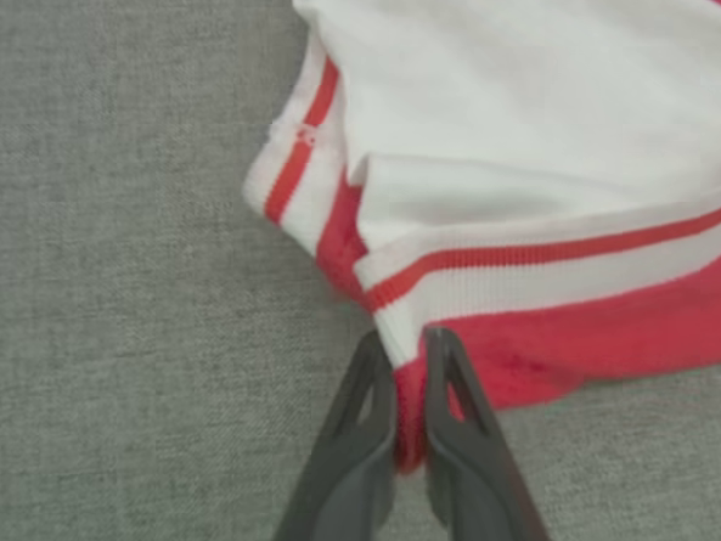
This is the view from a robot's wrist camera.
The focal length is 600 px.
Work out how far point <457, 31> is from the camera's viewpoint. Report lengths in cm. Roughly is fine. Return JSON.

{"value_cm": 15}

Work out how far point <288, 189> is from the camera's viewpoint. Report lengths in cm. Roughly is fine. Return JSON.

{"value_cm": 14}

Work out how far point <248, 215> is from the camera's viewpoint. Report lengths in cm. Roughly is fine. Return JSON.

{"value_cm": 14}

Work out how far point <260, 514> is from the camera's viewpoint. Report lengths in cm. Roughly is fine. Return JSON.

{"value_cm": 12}

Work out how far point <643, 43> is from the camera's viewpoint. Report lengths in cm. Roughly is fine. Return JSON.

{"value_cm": 16}

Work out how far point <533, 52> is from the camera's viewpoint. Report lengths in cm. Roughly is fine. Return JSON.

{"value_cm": 15}

